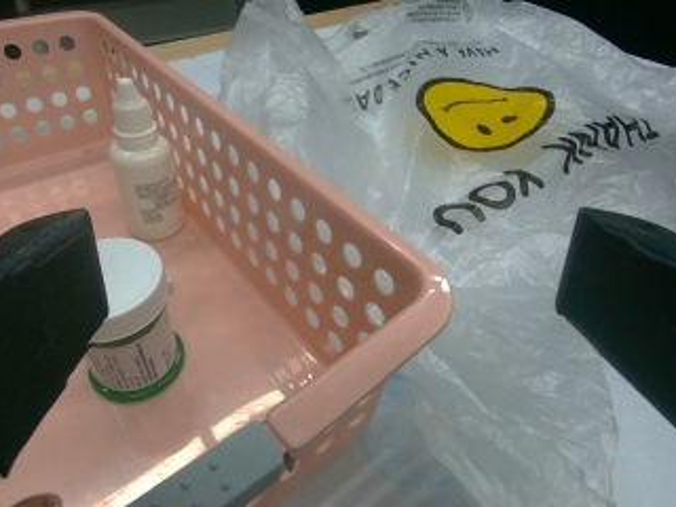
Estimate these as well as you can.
<question>Depth check: which is nearer the camera, pixel (x=83, y=478) or pixel (x=379, y=358)?</question>
<answer>Pixel (x=379, y=358).</answer>
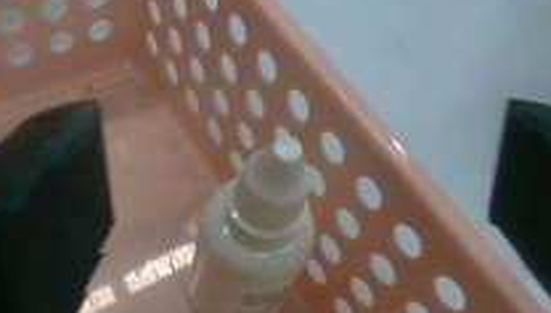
<question>Depth check: which is nearer the camera, pixel (x=396, y=80) or pixel (x=86, y=51)?</question>
<answer>Pixel (x=86, y=51).</answer>
